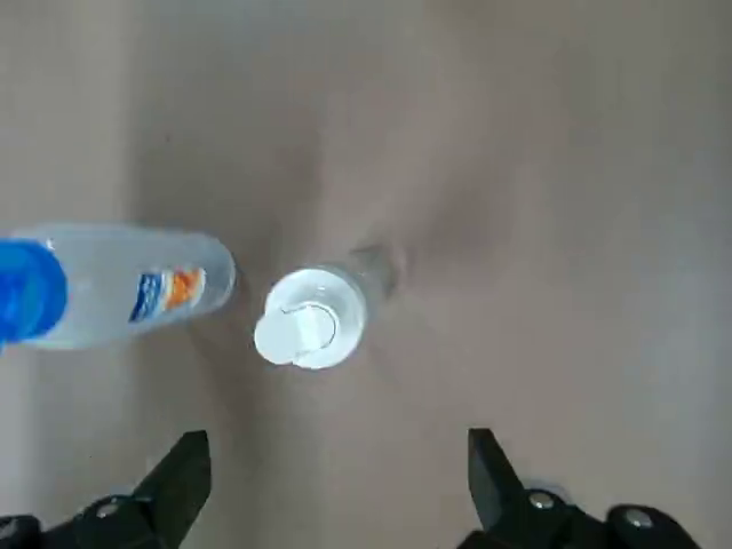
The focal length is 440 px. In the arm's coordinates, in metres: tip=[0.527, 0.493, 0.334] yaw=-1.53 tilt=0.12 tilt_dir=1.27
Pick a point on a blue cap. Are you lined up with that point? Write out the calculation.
Blue cap: pixel (34, 291)
Where the gripper would land: (394, 302)
Error right in the picture ≈ -0.193 m
Error up in the picture ≈ 0.040 m
Picture right, in the arm's axes = (cos(yaw), sin(yaw)) = (cos(-1.53), sin(-1.53)) = (0.041, -0.999)
Picture up, in the arm's axes = (-sin(yaw), cos(yaw)) = (0.999, 0.041)
Move = error right × picture right + error up × picture up = -0.193 × (0.041, -0.999) + 0.040 × (0.999, 0.041) = (0.032, 0.194) m
Target = tip + move = (0.527, 0.493) + (0.032, 0.194) = (0.559, 0.687) m
Length of the move = √(0.032² + 0.194²) = 0.197 m
Lined up (within 0.02 m)? 0.197 ≥ 0.02, so no
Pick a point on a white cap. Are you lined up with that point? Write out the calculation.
White cap: pixel (311, 326)
Where the gripper would land: (394, 302)
Error right in the picture ≈ -0.030 m
Error up in the picture ≈ 0.022 m, ignoring height (the point only appears below the landing spot because of the viewpoint)
Picture right, in the arm's axes = (cos(yaw), sin(yaw)) = (cos(-1.53), sin(-1.53)) = (0.041, -0.999)
Picture up, in the arm's axes = (-sin(yaw), cos(yaw)) = (0.999, 0.041)
Move = error right × picture right + error up × picture up = -0.030 × (0.041, -0.999) + 0.022 × (0.999, 0.041) = (0.021, 0.031) m
Target = tip + move = (0.527, 0.493) + (0.021, 0.031) = (0.548, 0.524) m
Length of the move = √(0.021² + 0.031²) = 0.037 m
Lined up (within 0.02 m)? 0.037 ≥ 0.02, so no
